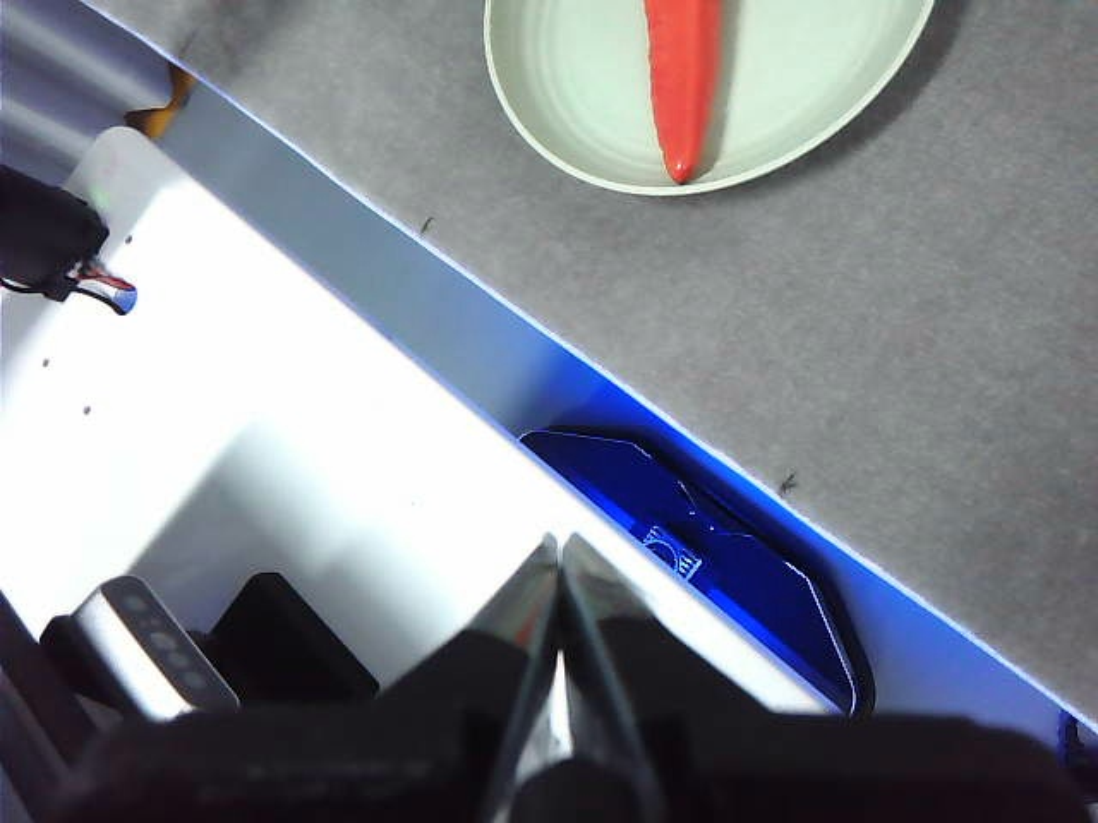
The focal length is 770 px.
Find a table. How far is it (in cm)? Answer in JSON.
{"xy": [771, 309], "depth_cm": 32.7}
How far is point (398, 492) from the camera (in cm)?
37.2
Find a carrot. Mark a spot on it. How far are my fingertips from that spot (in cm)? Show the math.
Where the fingertips would meet: pixel (562, 558), depth ≈ 13.4 cm
Carrot: pixel (685, 78), depth ≈ 33.0 cm
Ahead = object depth − fingertip depth = 33.0 − 13.4 = 19.6 cm
Right of the fingertips ≈ 5.2 cm
Down from the fingertips ≈ -16.7 cm
Distance = √(ahead² + right² + down²) = √(19.6² + 5.2² + (-16.7)²) = 26.3 cm
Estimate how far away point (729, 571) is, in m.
0.91
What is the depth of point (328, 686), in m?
0.37
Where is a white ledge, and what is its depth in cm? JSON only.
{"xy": [256, 429], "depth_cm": 41.1}
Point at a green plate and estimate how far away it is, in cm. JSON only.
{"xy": [584, 96], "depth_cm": 36.7}
